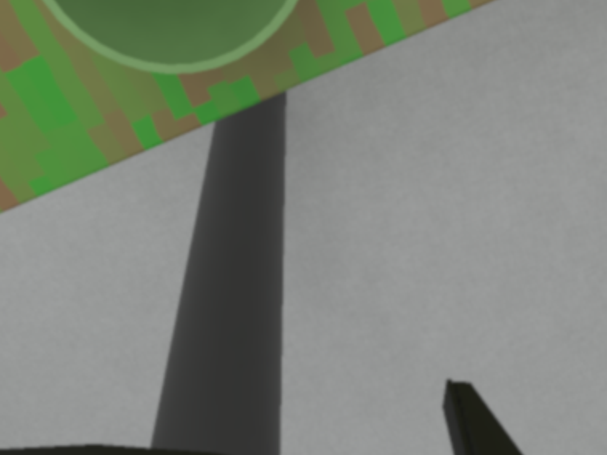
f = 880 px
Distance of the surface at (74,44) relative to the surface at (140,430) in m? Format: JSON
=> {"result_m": 1.21}
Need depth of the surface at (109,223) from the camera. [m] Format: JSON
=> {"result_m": 1.30}
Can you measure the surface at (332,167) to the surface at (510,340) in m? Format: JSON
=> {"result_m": 0.42}
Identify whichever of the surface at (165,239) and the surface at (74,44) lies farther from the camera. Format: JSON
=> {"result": "surface at (165,239)"}
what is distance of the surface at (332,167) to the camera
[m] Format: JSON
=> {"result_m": 1.26}
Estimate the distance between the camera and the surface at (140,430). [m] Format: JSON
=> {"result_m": 1.50}
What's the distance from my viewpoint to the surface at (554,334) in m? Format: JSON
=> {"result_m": 1.41}
